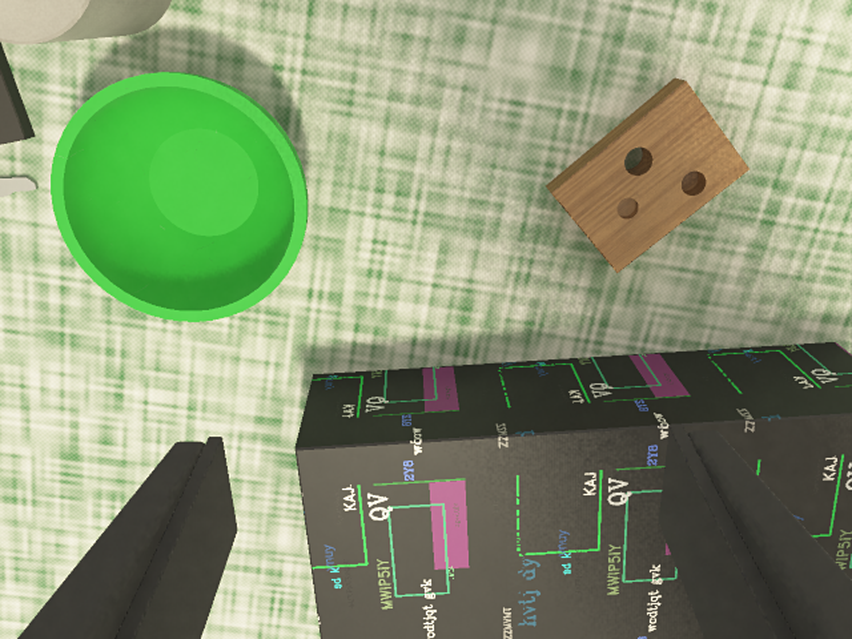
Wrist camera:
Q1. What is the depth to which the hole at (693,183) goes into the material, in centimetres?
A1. 0.9 centimeters

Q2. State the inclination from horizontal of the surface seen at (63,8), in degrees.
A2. 0°

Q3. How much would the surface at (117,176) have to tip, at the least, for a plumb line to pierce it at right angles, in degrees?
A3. 47°

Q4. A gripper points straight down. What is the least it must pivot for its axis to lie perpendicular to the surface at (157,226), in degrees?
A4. 39°

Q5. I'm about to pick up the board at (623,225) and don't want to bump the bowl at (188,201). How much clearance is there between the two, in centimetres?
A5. 9.9 centimeters

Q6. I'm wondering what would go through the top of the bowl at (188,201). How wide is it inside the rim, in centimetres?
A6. 8.4 centimeters

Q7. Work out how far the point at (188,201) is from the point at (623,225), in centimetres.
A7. 18.2 centimeters

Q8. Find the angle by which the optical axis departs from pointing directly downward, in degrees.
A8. 22°

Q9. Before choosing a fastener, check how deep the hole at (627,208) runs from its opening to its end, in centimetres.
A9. 0.4 centimeters

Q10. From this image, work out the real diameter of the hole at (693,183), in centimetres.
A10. 1.0 centimeters

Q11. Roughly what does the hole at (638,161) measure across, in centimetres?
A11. 1.2 centimeters

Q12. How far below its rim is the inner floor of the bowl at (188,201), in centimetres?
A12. 3.8 centimeters

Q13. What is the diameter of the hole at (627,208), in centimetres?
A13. 0.9 centimeters

